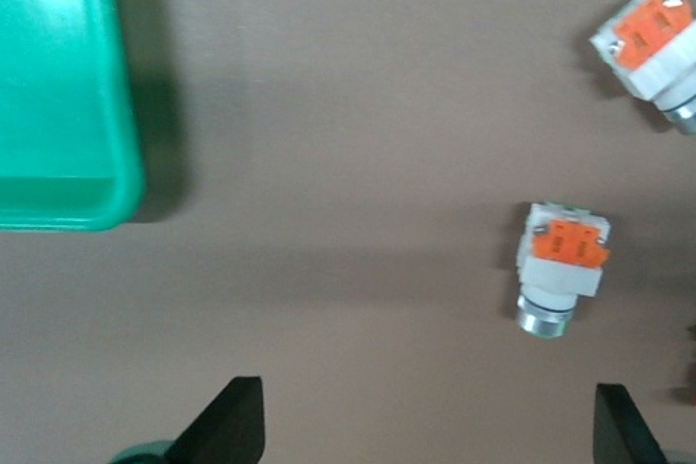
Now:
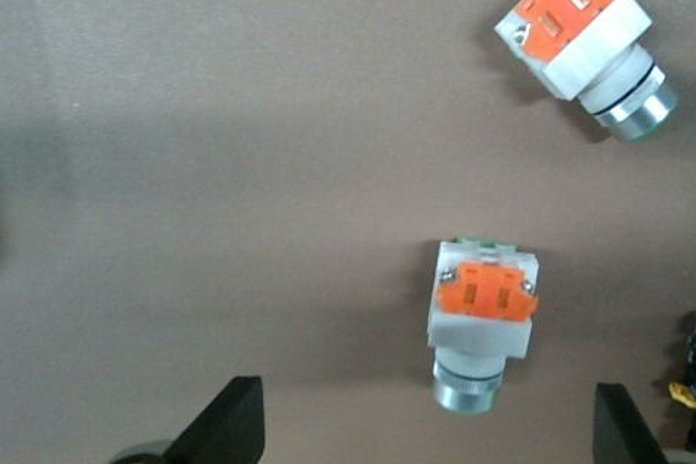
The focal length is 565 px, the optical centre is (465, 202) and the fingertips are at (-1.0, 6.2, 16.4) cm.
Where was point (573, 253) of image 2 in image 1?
[635, 220]
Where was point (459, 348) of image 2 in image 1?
[544, 286]
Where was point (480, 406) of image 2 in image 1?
[555, 332]
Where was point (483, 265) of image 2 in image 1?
[568, 223]
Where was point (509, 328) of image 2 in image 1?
[584, 272]
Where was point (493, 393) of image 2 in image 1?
[565, 323]
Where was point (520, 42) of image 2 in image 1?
[613, 54]
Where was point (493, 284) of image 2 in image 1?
[575, 238]
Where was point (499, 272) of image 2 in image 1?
[580, 229]
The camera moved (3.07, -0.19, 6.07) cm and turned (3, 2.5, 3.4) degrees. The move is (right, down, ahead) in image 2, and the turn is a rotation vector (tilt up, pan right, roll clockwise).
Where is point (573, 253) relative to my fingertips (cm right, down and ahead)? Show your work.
Same point in image 1: (635, 220)
Lens distortion: small
Without the rotation = (635, 220) rotated by (-3, -2.5, -3.4) degrees = (610, 240)
Shift in x = 610 - 573 = 37 px
Pixels from centre = 610 - 465 = 145 px
Depth = (focal length * move right - pixels from centre * move ahead) / shift = (565 * 3.07 - 145 * 6.07) / 37 = (1734.55 - 880.15) / 37 = 854.4 / 37 = 23.1 cm
Right of the camera = (x - centre x) * depth / focal length = (573 - 465) * 23.1 / 565 = 4.4 cm
Down from the camera = (y - centre y) * depth / focal length = (253 - 202) * 23.1 / 565 = 2.1 cm
From the fingertips = (right, down, depth) - fingertips = (4.4, 2.1, 23.1) - (-1.0, 6.2, 16.4) = (5.4, -4.1, 6.7) cm
Would closing now pinch that exact spot? no
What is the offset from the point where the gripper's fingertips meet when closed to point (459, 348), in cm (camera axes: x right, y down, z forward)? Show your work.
Same point in image 1: (544, 286)
Lens distortion: small
Without the rotation = (544, 286) rotated by (-3, -2.5, -3.4) degrees = (525, 312)
Shift in x = 525 - 459 = 66 px
Pixels from centre = 525 - 465 = 60 px
Depth = (focal length * move right - pixels from centre * move ahead) / shift = (565 * 3.07 - 60 * 6.07) / 66 = (1734.55 - 364.2) / 66 = 1370.35 / 66 = 20.8 cm
Right of the camera = (x - centre x) * depth / focal length = (459 - 465) * 20.8 / 565 = -0.2 cm
Down from the camera = (y - centre y) * depth / focal length = (348 - 202) * 20.8 / 565 = 5.4 cm
From the fingertips = (right, down, depth) - fingertips = (-0.2, 5.4, 20.8) - (-1.0, 6.2, 16.4) = (0.8, -0.8, 4.4) cm
Would closing now pinch that exact spot? no
